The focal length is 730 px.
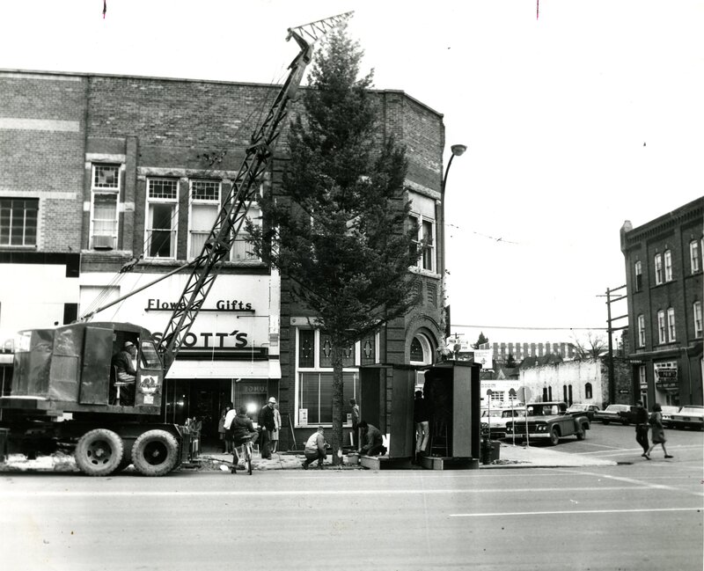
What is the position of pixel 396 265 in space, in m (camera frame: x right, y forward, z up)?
(1.18, 19.34, 0.54)

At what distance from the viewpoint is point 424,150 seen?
25125 mm

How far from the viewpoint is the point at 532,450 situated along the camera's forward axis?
82.7 feet

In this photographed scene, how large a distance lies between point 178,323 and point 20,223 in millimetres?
6718

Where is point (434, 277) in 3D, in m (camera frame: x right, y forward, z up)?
(2.82, 25.02, 0.27)

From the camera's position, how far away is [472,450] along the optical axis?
18594 mm

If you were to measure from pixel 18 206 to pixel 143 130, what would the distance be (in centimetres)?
435

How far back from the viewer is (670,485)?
14227 mm

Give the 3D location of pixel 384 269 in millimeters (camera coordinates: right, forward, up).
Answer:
(826, 18781, 408)

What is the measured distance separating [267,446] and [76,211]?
9236 millimetres

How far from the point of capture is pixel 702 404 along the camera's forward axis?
14484mm

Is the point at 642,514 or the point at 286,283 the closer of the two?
the point at 642,514

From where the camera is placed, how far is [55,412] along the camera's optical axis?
14.7 meters

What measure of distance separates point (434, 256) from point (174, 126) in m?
9.67

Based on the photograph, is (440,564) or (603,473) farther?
(603,473)

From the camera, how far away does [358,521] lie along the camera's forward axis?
954 cm

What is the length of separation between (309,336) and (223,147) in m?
6.53

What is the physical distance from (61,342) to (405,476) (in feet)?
25.1

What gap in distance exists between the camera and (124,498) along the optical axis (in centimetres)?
1131

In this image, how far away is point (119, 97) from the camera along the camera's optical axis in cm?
2264

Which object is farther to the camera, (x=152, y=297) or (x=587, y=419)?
(x=587, y=419)

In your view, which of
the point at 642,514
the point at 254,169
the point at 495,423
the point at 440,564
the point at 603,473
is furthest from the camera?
the point at 495,423

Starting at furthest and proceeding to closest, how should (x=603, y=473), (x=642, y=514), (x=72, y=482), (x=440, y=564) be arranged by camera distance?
(x=603, y=473), (x=72, y=482), (x=642, y=514), (x=440, y=564)
